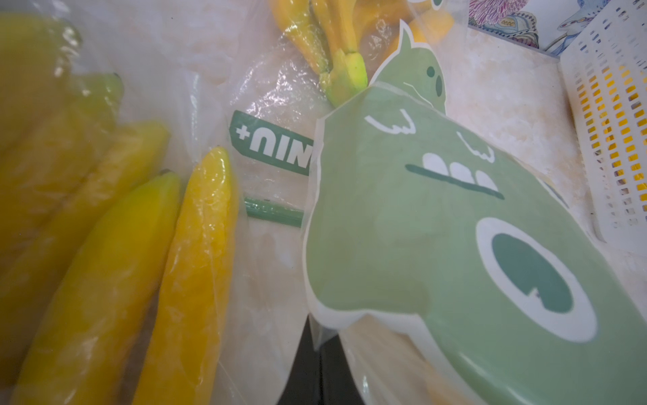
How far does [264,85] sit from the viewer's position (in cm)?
19.6

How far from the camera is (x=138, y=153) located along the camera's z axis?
0.372ft

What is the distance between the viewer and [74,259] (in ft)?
0.329

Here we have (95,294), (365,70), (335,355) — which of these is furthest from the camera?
(365,70)

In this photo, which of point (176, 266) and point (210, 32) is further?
point (210, 32)

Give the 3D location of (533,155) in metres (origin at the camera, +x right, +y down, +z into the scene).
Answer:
(0.257, -0.047, 0.273)

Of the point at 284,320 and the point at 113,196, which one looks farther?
the point at 284,320

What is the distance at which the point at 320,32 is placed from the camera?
18.4 centimetres

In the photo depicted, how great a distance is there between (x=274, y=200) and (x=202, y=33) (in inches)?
5.93

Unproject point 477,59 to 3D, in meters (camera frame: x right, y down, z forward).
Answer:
(0.205, -0.168, 0.295)

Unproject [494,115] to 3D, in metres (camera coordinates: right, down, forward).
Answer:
(0.210, -0.092, 0.274)

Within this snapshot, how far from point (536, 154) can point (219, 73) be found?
14.19 inches

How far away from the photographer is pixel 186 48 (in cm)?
18.6

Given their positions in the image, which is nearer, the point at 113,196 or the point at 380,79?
the point at 113,196

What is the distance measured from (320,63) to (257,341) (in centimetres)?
20.1

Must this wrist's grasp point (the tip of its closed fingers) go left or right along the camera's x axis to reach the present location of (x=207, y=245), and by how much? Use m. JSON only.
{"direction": "left", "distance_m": 0.057}

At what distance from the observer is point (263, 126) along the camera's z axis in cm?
15.0

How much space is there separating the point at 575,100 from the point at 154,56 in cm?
49.6

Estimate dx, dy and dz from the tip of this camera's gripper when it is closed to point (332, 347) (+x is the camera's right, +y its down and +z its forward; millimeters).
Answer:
(4, -5, -22)

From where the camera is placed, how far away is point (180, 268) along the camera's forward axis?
11.0 cm

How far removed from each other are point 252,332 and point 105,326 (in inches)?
2.99

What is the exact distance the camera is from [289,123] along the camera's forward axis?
193mm

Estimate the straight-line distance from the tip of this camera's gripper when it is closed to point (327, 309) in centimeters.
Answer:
3.5

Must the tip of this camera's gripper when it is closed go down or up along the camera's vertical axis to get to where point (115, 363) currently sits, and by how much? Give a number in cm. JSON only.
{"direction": "down", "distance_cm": 1.8}

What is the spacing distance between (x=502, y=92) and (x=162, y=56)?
14.81 inches

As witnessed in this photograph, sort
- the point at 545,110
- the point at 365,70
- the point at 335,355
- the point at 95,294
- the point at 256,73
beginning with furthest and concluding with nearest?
the point at 545,110, the point at 256,73, the point at 365,70, the point at 95,294, the point at 335,355

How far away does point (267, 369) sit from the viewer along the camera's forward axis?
144mm
